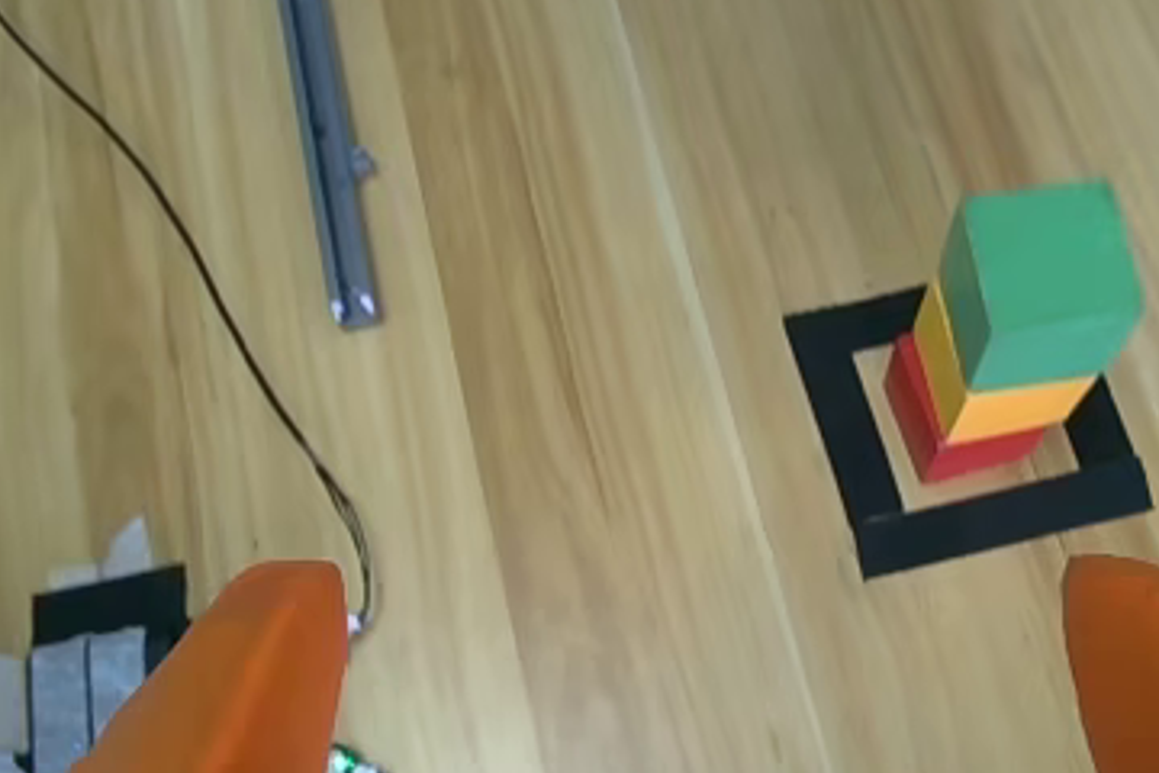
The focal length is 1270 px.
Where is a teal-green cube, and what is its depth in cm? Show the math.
Pixel: (1038, 265)
Endpoints: (944, 299), (1135, 272)
Span in the image = sqrt((1135 - 944)^2 + (299 - 272)^2) = 193 px
Physical span ≈ 5.0 cm
Distance = focal length * physical span / span in the image = 1270 * 5.0 / 193 = 32.9 cm
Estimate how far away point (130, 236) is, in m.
0.484
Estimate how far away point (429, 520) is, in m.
0.443
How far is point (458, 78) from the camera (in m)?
0.495
